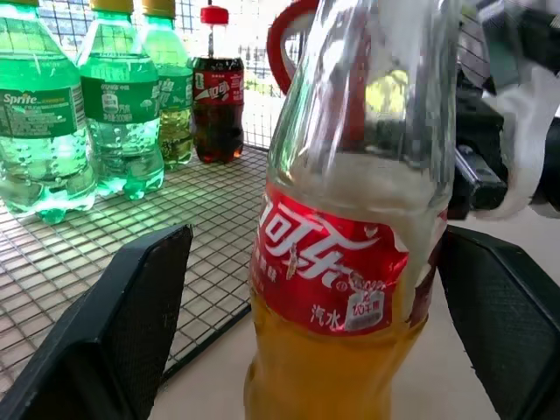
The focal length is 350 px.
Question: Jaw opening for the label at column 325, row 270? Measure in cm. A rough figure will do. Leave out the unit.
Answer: 4

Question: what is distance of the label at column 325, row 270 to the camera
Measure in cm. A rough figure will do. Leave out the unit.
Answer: 8

